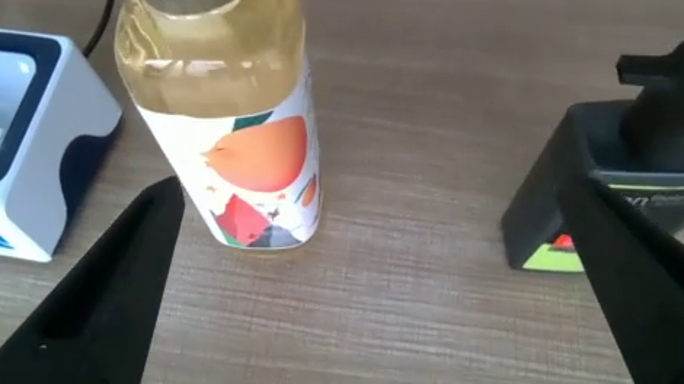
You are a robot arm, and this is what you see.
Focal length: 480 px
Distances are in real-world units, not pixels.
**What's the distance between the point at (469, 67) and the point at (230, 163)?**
They're about 22.1 centimetres apart.

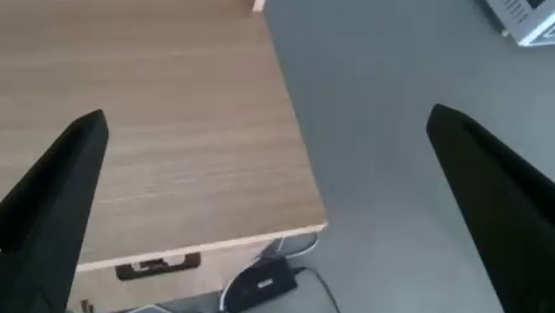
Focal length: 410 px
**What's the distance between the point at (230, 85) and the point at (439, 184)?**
They're about 126.0 centimetres apart.

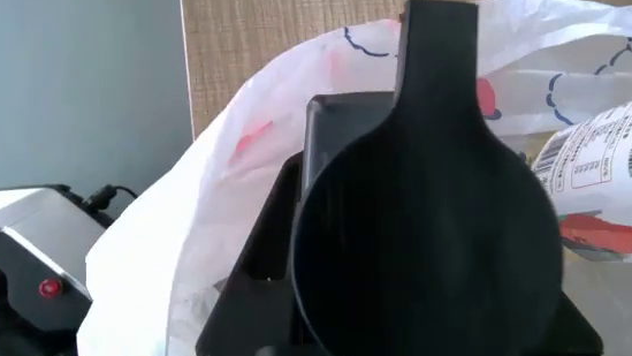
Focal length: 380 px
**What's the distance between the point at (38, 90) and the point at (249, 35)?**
They're about 84.9 centimetres apart.

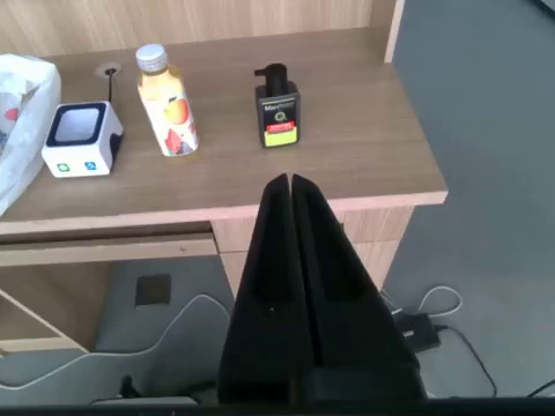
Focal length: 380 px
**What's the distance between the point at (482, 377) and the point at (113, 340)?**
They're about 112.3 centimetres apart.

